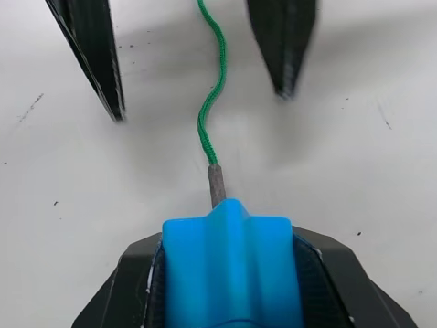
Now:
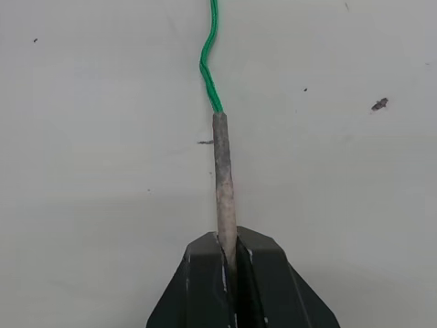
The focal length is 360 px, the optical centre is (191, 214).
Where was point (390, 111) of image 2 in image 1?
out of view
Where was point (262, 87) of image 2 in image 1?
hidden
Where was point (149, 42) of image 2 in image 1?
[174, 191]
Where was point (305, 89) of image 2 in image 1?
[359, 233]
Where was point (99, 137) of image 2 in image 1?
hidden
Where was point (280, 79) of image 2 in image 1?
[326, 221]
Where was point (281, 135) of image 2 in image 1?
hidden
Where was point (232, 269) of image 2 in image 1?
on the gripper
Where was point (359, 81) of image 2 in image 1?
[419, 213]
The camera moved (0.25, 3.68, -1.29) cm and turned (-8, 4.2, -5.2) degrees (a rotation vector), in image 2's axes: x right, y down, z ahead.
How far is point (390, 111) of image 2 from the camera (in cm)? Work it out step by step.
Same point in image 1: out of view, so can't triangulate
Depth by eye ≈ 12.0 cm
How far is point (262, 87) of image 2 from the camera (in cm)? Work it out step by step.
Same point in image 1: hidden, so can't triangulate
Depth by eye ≈ 12.1 cm
